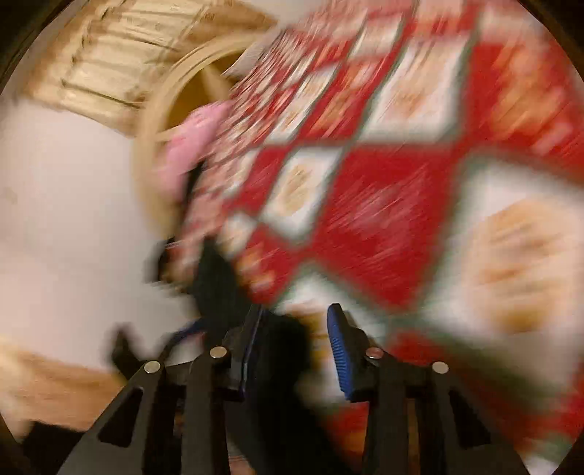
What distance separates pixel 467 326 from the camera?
0.236 ft

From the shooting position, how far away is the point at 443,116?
10.7cm

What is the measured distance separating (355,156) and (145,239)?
1.640 meters

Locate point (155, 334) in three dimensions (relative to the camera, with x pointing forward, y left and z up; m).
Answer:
(1.467, 1.119, -0.667)

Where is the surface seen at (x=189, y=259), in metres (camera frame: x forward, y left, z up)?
(0.468, 0.235, -0.017)

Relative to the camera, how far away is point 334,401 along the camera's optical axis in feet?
0.355

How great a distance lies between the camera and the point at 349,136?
0.178 meters

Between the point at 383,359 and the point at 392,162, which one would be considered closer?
the point at 383,359

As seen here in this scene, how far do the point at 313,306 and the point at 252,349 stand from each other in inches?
2.69

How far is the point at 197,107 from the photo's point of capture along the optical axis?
1.233 m

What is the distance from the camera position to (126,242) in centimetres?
127.3

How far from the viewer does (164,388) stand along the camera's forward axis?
62 millimetres

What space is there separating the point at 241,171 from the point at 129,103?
1.506 meters

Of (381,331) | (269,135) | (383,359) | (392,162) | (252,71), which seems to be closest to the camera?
(383,359)

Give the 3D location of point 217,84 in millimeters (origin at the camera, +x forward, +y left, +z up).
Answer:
(1226, 560, 1211)

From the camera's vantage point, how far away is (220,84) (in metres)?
1.238

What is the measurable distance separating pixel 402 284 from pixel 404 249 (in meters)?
0.019

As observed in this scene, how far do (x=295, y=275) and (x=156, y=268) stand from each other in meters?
1.346

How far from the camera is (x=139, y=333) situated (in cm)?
142.4

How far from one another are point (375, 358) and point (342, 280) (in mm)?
71

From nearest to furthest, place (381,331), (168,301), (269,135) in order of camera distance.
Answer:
(381,331) → (269,135) → (168,301)

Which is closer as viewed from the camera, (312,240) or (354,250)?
(354,250)

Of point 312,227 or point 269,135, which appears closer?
point 312,227
